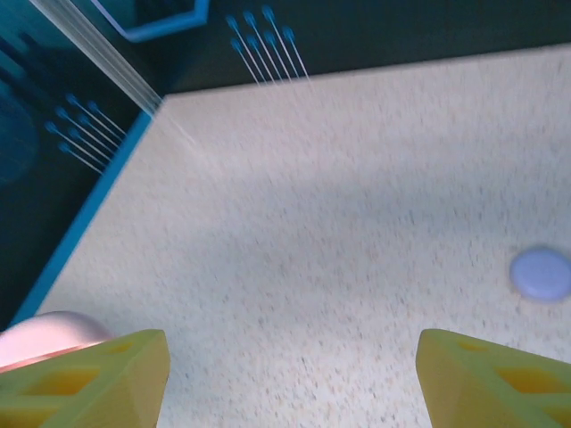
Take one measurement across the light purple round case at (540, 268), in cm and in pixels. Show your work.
True span ≈ 5.1 cm
Edge pixels: (540, 246), (540, 301)
Apparent span = 301 - 246 = 55 px
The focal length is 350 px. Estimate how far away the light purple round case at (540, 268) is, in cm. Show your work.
Depth = focal length · true span / apparent span = 350 · 5.1 / 55 = 32.5 cm
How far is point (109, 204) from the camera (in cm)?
69.4
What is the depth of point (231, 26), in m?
0.585
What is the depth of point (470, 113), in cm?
44.0
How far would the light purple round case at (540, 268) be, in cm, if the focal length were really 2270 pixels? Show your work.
Depth = focal length · true span / apparent span = 2270 · 5.1 / 55 = 210.5 cm
